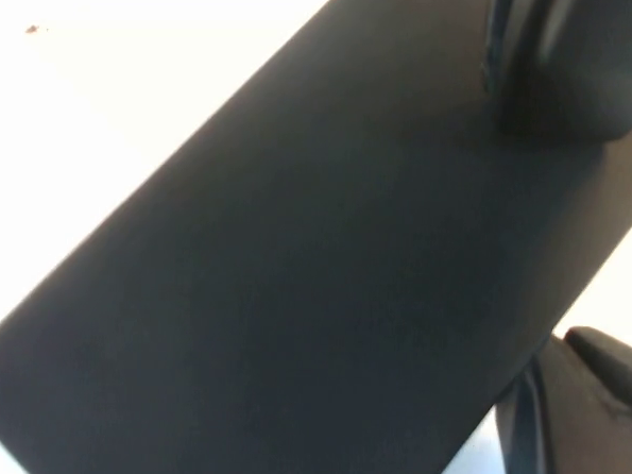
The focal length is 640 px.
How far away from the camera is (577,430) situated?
0.260ft

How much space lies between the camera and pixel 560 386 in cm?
9.0

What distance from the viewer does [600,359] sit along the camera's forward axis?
96mm

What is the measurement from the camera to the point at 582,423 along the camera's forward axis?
0.265 feet

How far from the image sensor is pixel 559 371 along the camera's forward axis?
9.4cm

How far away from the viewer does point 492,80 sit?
0.084 metres

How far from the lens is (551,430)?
7.9cm

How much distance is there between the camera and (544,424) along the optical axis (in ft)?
0.265

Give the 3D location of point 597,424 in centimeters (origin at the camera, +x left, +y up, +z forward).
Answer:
(-3.5, -2.3, 8.1)

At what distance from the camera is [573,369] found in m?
0.095
